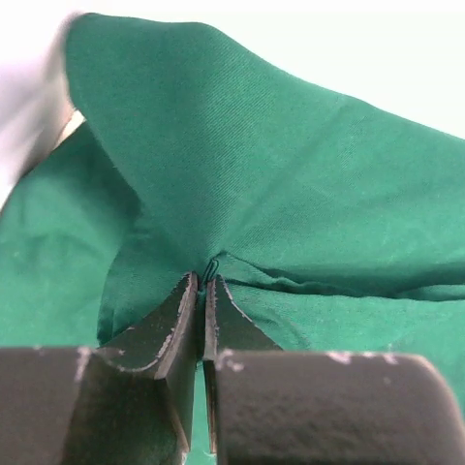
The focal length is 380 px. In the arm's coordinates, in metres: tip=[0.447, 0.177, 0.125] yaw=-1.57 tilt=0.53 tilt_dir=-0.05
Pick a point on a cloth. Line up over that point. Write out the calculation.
Cloth: at (361, 230)
Going straight down, the gripper lands at: (207, 254)
Offset right in the picture ~ 0.084 m
Offset up in the picture ~ -0.001 m
Picture right, in the arm's axes = (cos(yaw), sin(yaw)) = (cos(-1.57), sin(-1.57)) = (0.001, -1.000)
Picture up, in the arm's axes = (-sin(yaw), cos(yaw)) = (1.000, 0.001)
Move = offset right * picture right + offset up * picture up = 0.084 * (0.001, -1.000) + (-0.001) * (1.000, 0.001) = (-0.001, -0.084) m
Target = tip + move = (0.447, 0.177) + (-0.001, -0.084) = (0.446, 0.093) m
Length of the move = sqrt((-0.001)**2 + (-0.084)**2) = 0.084 m
Lined up already (within 0.02 m)? 0.084 >= 0.02, so no
